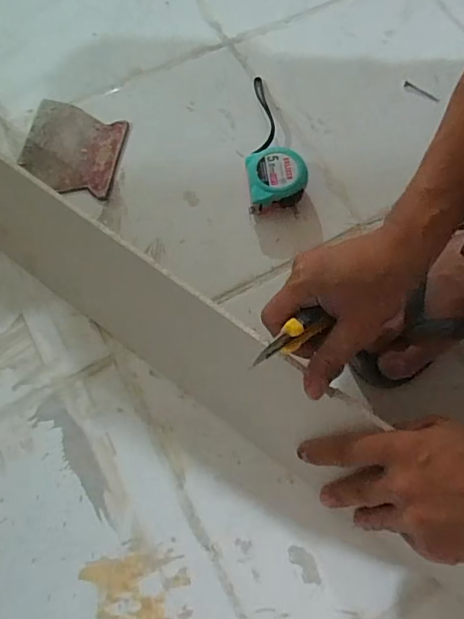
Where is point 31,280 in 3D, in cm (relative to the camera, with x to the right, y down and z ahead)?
(-20.5, -3.1, 48.0)

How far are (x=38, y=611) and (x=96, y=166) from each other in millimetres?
421

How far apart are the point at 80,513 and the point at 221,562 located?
127mm

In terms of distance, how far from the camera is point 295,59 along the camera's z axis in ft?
1.97

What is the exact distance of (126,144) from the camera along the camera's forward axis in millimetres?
536

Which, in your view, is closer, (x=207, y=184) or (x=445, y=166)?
(x=445, y=166)

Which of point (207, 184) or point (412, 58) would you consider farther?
point (412, 58)

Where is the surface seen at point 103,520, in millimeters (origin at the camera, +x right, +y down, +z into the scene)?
(-111, 179, 428)

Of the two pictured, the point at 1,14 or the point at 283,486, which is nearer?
the point at 283,486

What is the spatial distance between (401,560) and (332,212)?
1.101 feet

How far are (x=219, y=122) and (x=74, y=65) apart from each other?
0.20 metres

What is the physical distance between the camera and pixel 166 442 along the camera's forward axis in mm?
452

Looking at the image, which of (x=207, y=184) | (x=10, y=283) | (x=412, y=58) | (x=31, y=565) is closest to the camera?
(x=31, y=565)

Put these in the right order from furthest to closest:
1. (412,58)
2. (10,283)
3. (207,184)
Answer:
(412,58), (207,184), (10,283)

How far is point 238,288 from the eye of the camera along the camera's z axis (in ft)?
1.65

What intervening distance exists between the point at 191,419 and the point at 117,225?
21.5 centimetres

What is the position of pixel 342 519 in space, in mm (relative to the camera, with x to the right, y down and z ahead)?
(95, 180, 445)

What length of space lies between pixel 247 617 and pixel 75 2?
2.318ft

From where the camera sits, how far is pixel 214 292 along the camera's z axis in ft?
1.63

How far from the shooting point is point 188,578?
0.42 metres

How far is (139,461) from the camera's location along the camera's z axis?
44.4 cm

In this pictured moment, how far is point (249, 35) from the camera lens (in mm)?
600

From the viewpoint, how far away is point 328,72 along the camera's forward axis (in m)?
0.59
